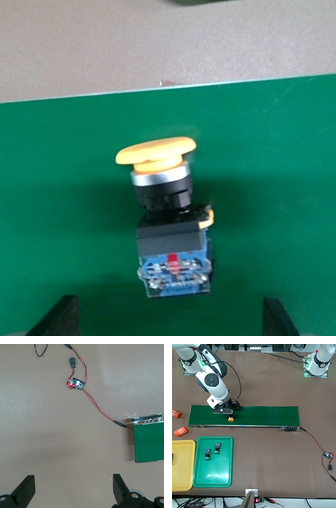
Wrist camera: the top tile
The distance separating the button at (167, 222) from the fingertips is 5cm.
